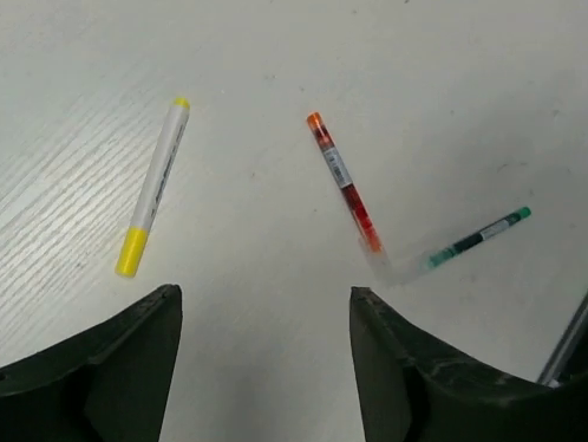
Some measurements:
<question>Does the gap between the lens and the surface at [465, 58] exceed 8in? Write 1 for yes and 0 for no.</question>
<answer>1</answer>
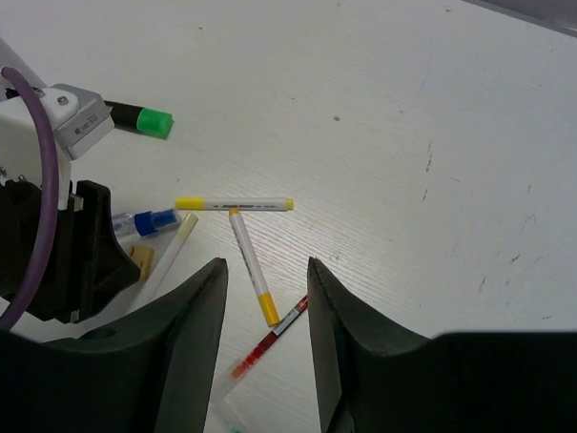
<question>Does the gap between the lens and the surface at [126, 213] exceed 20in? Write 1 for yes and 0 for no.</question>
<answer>0</answer>
